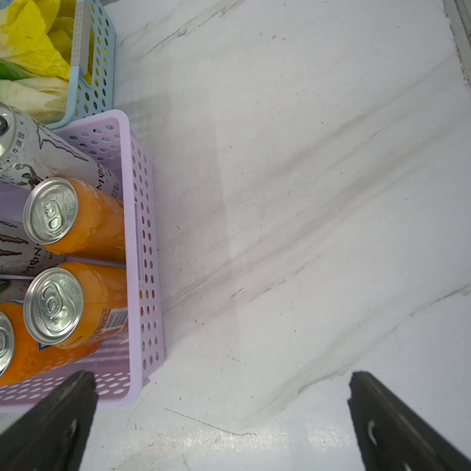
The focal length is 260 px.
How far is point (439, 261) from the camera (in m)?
0.25
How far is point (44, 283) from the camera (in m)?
0.21
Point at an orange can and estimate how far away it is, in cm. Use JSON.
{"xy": [73, 221], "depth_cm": 21.3}
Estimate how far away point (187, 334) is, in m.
0.29
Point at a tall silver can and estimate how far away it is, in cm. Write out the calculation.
Pixel: (8, 146)
Endpoints: (28, 189), (56, 134)
Size in pixels = √((56 - 28)² + (189 - 134)²) = 62 px
Physical size ≈ 5.2 cm
Depth = focal length × physical size / size in pixels = 260 × 5.2 / 62 = 21.8 cm
